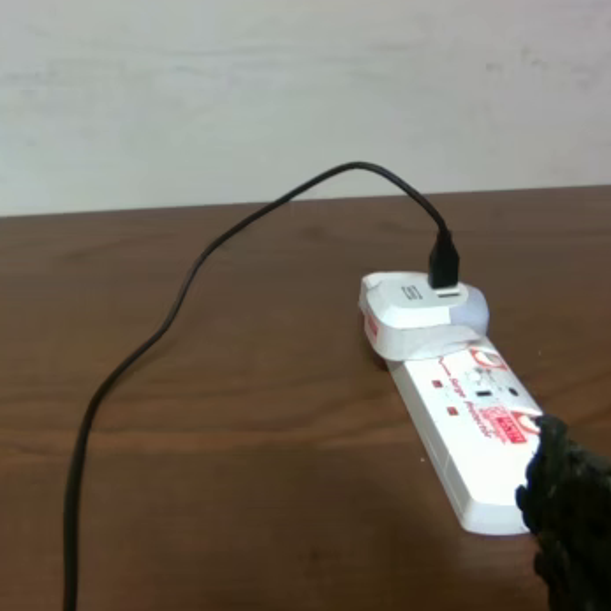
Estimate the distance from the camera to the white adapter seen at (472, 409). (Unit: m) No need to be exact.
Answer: 0.31 meters
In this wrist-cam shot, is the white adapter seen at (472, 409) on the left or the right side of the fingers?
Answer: Right
